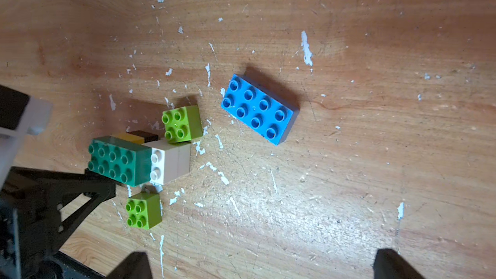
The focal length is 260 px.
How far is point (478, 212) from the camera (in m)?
0.18
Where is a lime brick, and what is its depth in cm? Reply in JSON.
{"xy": [142, 207], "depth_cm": 29.3}
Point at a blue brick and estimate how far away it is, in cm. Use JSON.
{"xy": [268, 115], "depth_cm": 22.2}
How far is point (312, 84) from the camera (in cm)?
22.4
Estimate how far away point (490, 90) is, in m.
0.17
